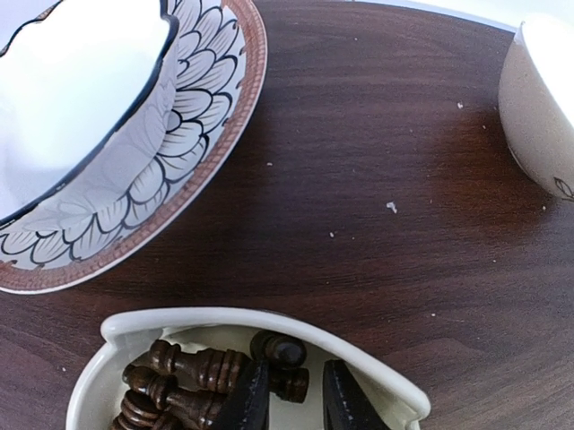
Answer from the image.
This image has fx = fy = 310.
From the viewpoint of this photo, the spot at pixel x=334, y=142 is 0.148m away.
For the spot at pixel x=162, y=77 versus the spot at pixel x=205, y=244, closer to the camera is the spot at pixel x=162, y=77.
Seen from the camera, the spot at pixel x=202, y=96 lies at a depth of 0.137m.
